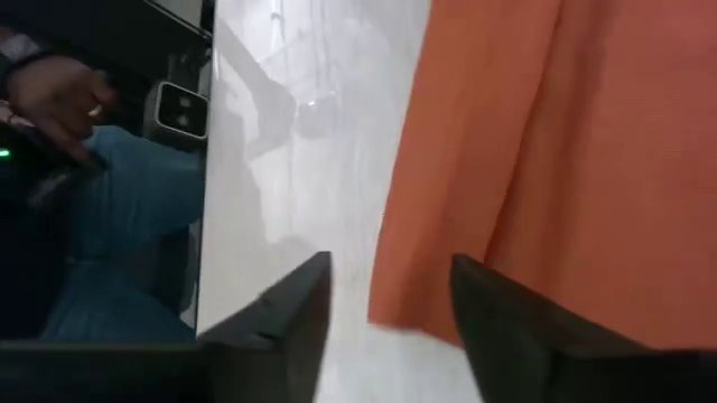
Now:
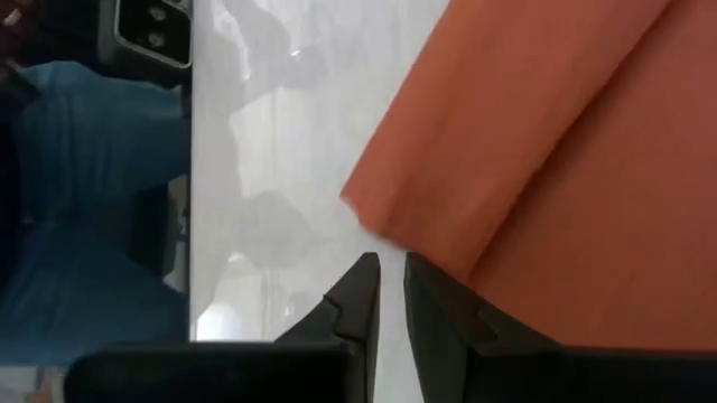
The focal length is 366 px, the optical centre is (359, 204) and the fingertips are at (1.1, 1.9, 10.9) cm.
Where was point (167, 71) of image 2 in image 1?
[189, 142]
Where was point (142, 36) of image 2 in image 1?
[173, 119]
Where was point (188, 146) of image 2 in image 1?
[203, 201]
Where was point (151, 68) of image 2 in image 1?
[177, 142]
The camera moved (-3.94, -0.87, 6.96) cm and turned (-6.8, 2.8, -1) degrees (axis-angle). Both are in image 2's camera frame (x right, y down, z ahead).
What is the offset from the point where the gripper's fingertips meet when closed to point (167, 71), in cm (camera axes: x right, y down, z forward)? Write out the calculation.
Match in image 1: (189, 142)
Lens distortion: small
Corrected for the turn = (189, 142) rotated by (6.8, -2.8, 1) degrees = (163, 91)
Disparity in y = 91 - 71 = 20 px
Pixels from centre = 91 - 204 = -113 px
Depth = (focal length * move down - pixels from centre * move ahead) / disparity = (366 * (-0.87) - (-113) * 6.96) / 20 = (-318.42 - (-786.48)) / 20 = 468.06 / 20 = 23.4 cm
Right of the camera: about -12.4 cm
Down from the camera: about -8.6 cm
From the fingertips = (right, down, depth) - fingertips = (-12.4, -8.6, 23.4) - (1.1, 1.9, 10.9) = (-13.5, -10.5, 12.5) cm
If I closed now, would that point be between the fingertips? no
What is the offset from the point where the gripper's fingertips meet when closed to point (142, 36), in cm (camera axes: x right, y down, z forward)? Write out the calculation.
Match in image 1: (173, 119)
Lens distortion: small
Corrected for the turn = (173, 119) rotated by (6.8, -2.8, 1) degrees = (144, 65)
Disparity in y = 65 - 36 = 29 px
Pixels from centre = 65 - 204 = -139 px
Depth = (focal length * move down - pixels from centre * move ahead) / disparity = (366 * (-0.87) - (-139) * 6.96) / 29 = (-318.42 - (-967.44)) / 29 = 649.02 / 29 = 22.4 cm
Right of the camera: about -13.4 cm
Down from the camera: about -10.4 cm
From the fingertips = (right, down, depth) - fingertips = (-13.4, -10.4, 22.4) - (1.1, 1.9, 10.9) = (-14.5, -12.3, 11.5) cm
If I closed now, would that point be between the fingertips? no
